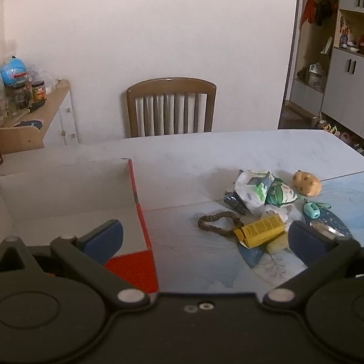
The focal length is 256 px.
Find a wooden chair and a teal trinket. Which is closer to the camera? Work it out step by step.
Wooden chair: at (172, 107), depth ≈ 130.8 cm
Teal trinket: at (312, 210), depth ≈ 47.9 cm
Compare the depths: 47.9 < 130.8
Answer: teal trinket
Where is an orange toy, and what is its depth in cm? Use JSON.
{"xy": [306, 183], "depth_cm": 52.6}
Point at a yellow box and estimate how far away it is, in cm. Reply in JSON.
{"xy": [259, 231], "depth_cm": 40.4}
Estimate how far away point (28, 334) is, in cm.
3.6
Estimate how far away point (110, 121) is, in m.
1.304
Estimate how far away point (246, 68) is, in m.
1.398
